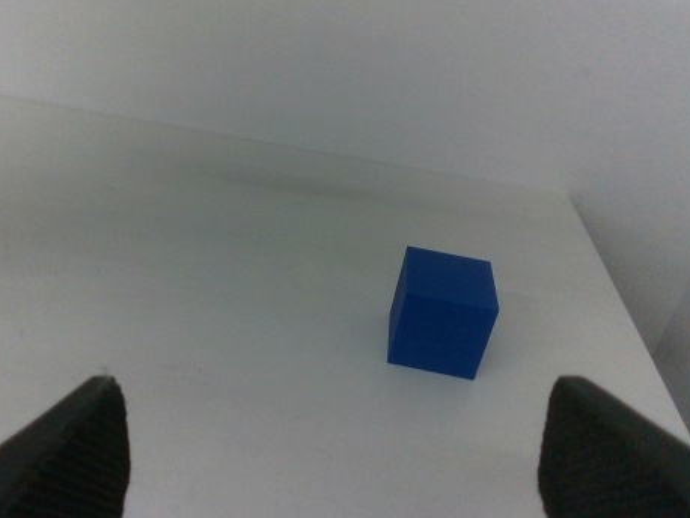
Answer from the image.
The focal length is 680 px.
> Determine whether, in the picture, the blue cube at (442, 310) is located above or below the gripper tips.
above
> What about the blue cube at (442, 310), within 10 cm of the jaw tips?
nope
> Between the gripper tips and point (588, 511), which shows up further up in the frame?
the gripper tips
